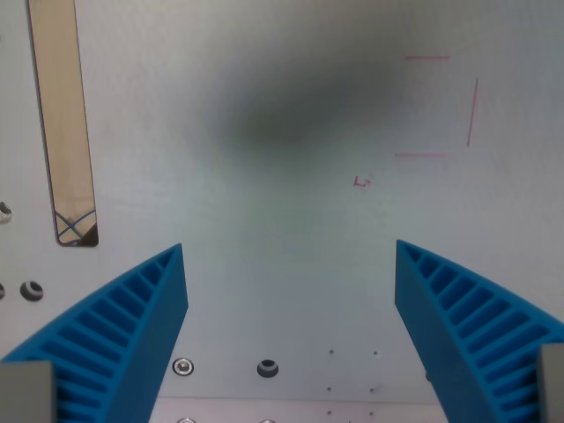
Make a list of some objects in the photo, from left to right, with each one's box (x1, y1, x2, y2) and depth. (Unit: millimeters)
- metal screw: [0, 202, 12, 224], 397 mm
- metal screw: [172, 358, 194, 376], 444 mm

